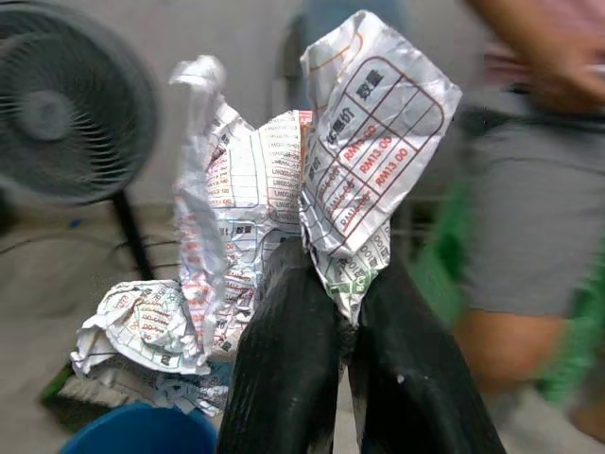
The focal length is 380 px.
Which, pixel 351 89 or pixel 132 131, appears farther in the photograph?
pixel 132 131

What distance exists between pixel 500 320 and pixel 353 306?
514mm

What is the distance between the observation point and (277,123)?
10.2 cm

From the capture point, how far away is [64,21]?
1.565ft

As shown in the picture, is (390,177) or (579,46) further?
(579,46)

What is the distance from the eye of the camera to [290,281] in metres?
0.06

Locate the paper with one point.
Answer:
[312, 180]

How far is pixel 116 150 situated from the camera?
54.5 centimetres

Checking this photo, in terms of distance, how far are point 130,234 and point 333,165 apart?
2.508ft

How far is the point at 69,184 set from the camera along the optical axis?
21.74 inches

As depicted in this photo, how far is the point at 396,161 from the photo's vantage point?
0.06 meters

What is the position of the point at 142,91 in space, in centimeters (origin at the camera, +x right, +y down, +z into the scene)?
(-21.5, -18.1, 52.1)

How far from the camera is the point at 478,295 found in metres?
0.52

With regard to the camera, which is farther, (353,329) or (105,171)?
(105,171)

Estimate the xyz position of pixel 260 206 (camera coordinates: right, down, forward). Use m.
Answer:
(-0.010, -0.005, 0.099)

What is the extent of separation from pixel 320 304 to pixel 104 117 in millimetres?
564

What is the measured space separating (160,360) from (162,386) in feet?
0.04

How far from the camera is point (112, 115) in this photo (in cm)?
53.0
